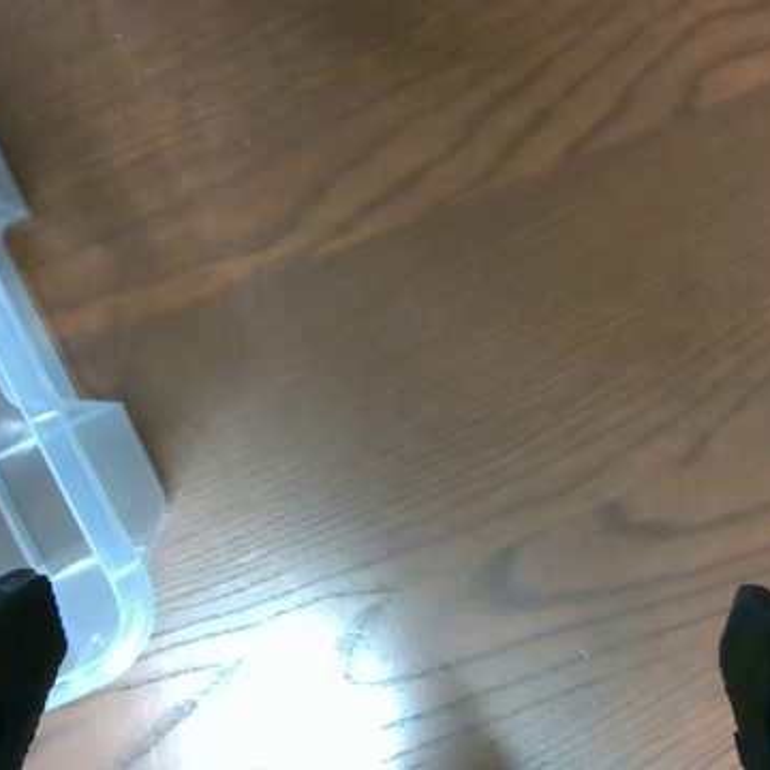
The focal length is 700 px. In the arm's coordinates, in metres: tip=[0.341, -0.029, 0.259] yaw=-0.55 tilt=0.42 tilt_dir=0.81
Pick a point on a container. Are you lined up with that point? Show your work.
Container: at (28, 484)
Spot straight below the gripper: (335, 442)
Error right in the picture ≈ -0.153 m
Error up in the picture ≈ -0.020 m
Picture right, in the arm's axes = (cos(yaw), sin(yaw)) = (cos(-0.55), sin(-0.55)) = (0.853, -0.523)
Picture up, in the arm's axes = (-sin(yaw), cos(yaw)) = (0.523, 0.853)
Move = error right * picture right + error up * picture up = -0.153 * (0.853, -0.523) + (-0.020) * (0.523, 0.853) = (-0.141, 0.063) m
New position = tip + move = (0.341, -0.029) + (-0.141, 0.063) = (0.200, 0.034) m
Distance to move = sqrt((-0.141)^2 + 0.063^2) = 0.154 m
Lined up (within 0.02 m)? 0.154 >= 0.02, so no
